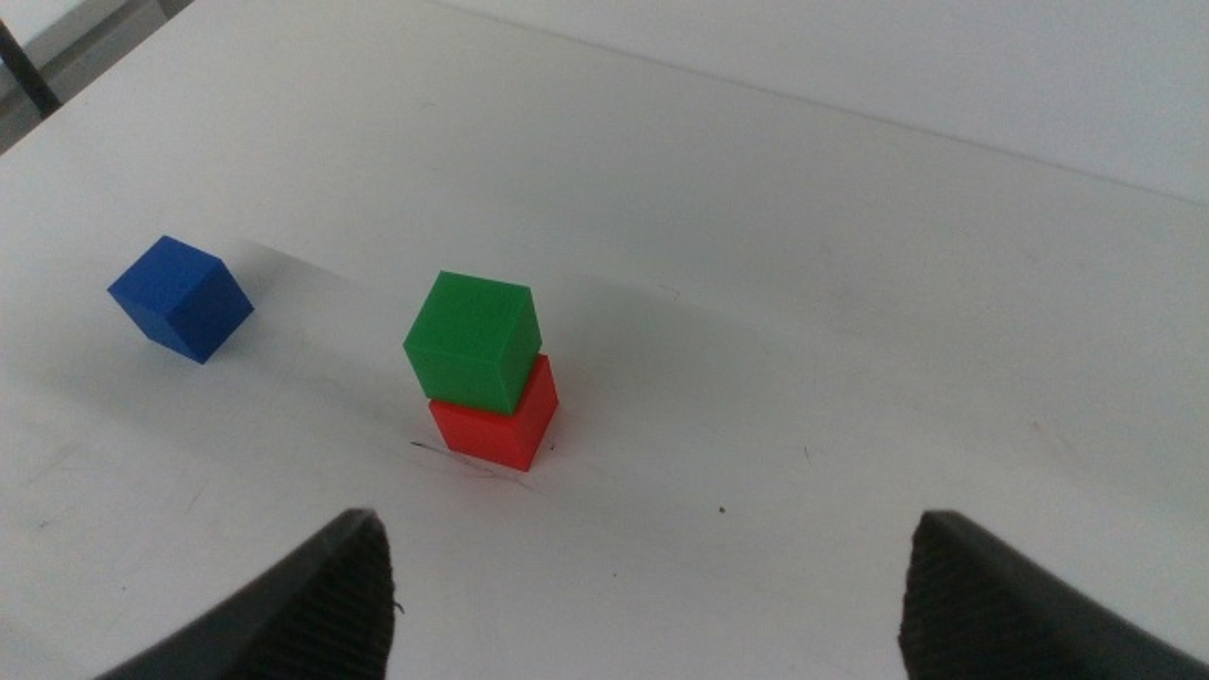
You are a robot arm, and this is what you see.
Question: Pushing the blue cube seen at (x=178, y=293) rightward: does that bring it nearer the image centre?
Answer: Yes.

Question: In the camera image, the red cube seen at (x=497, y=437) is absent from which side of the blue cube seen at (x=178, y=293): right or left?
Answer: Left.

